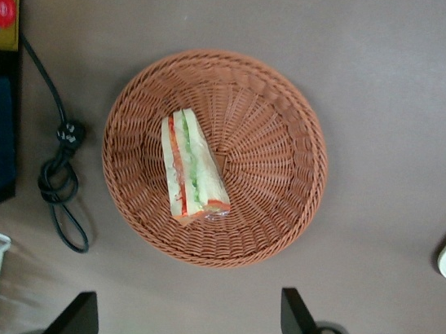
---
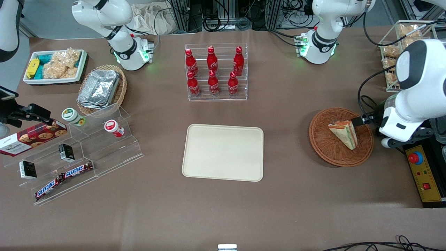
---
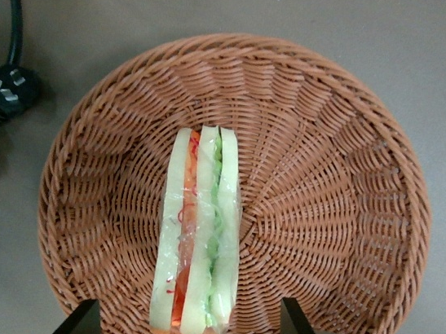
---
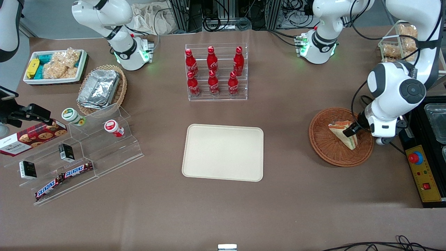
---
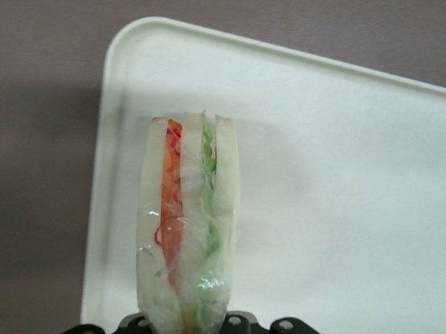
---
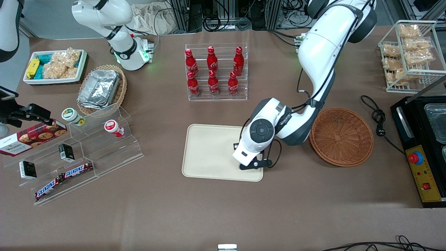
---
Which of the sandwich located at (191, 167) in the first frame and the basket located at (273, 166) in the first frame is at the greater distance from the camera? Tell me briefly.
The basket is deeper.
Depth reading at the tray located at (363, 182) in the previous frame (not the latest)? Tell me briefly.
It's 0.247 m away.
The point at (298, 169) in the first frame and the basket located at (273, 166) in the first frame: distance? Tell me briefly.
Close to 0.034 m.
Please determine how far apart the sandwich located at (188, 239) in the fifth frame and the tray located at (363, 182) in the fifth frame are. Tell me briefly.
My estimate is 0.178 m.
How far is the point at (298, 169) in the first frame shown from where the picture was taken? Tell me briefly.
Roughly 0.422 m.
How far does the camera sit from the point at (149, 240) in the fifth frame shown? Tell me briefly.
0.123 m.
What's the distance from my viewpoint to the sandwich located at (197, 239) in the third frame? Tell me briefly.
0.191 m.
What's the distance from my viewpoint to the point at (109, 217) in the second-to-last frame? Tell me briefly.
Roughly 0.248 m from the viewpoint.
